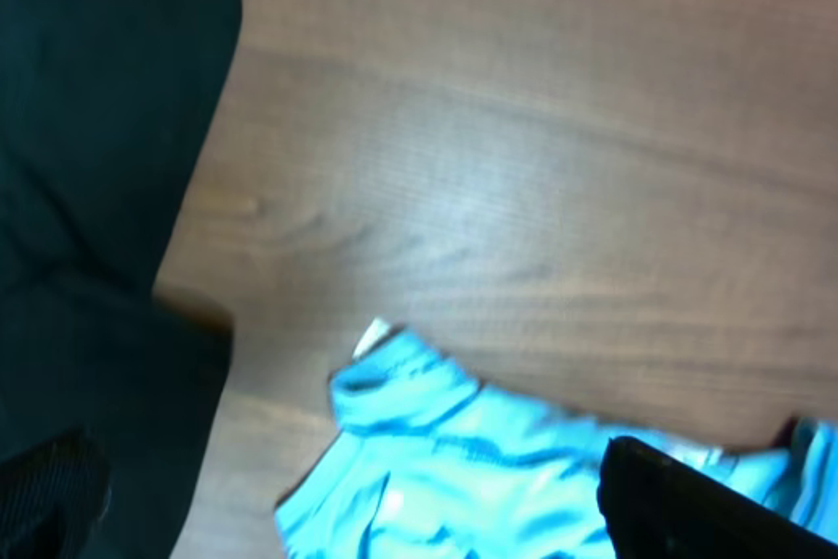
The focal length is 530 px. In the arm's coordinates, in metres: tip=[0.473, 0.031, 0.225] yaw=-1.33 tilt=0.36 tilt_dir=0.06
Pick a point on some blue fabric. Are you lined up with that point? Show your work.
Blue fabric: at (454, 475)
Going straight down, the gripper lands at: (326, 287)
Error right in the image ≈ 0.085 m
Error up in the image ≈ -0.125 m
Image right, in the arm's axes = (cos(yaw), sin(yaw)) = (cos(-1.33), sin(-1.33)) = (0.238, -0.971)
Image up, in the arm's axes = (-sin(yaw), cos(yaw)) = (0.971, 0.238)
Move = error right · image right + error up · image up = 0.085 · (0.238, -0.971) + (-0.125) · (0.971, 0.238) = (-0.101, -0.112) m
Goal = tip + move = (0.473, 0.031) + (-0.101, -0.112) = (0.372, -0.081) m
Length of the move = √((-0.101)² + (-0.112)²) = 0.151 m
Lined up (within 0.02 m)? 0.151 ≥ 0.02, so no
